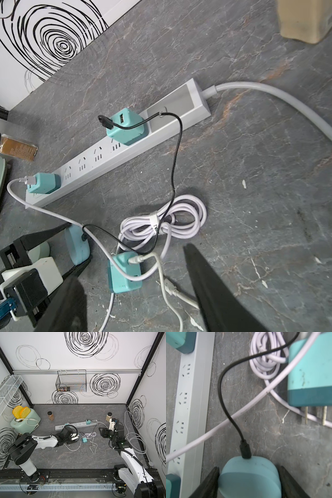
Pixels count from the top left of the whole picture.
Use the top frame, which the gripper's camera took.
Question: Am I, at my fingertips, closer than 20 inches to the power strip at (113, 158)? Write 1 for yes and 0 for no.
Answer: 1

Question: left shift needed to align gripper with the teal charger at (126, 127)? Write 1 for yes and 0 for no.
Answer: 1

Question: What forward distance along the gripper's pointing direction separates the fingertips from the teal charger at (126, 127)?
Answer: About 213 millimeters, forward only.

